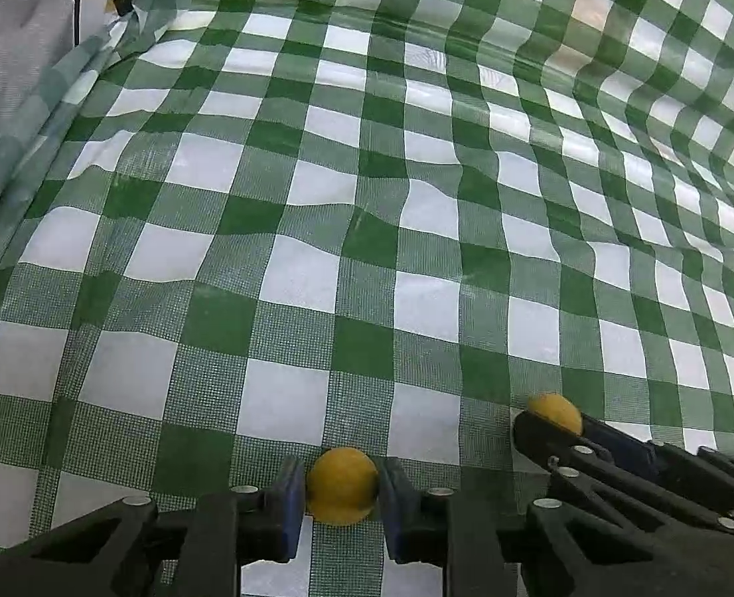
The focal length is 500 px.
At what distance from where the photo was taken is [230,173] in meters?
0.237

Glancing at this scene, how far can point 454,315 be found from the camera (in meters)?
0.234

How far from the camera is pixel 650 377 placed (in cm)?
25.1

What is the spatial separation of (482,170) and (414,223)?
0.246ft

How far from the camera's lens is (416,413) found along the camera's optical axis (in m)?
0.203

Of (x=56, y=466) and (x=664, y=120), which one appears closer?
(x=56, y=466)

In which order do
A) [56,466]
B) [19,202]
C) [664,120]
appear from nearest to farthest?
[56,466] < [19,202] < [664,120]

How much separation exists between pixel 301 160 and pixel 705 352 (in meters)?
0.284

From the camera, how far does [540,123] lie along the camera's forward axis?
34.8 centimetres

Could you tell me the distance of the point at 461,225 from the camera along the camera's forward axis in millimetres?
264

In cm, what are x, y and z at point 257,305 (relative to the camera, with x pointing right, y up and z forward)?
(-4.6, -0.2, 20.4)

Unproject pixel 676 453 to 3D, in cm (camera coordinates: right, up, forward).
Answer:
(12.8, -6.0, 16.5)

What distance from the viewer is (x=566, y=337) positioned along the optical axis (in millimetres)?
249

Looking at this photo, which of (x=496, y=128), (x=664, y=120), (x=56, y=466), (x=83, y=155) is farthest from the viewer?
(x=664, y=120)

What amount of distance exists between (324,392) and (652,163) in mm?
357

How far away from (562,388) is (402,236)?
11.2cm

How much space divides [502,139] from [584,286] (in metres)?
0.119

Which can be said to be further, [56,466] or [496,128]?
[496,128]

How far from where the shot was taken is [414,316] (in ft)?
0.744

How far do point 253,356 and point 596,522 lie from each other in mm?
145

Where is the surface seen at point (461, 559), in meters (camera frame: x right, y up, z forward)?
(0.016, -0.042, 0.071)

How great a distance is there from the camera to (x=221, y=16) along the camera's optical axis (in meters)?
0.328

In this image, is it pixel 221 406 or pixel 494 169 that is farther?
pixel 494 169
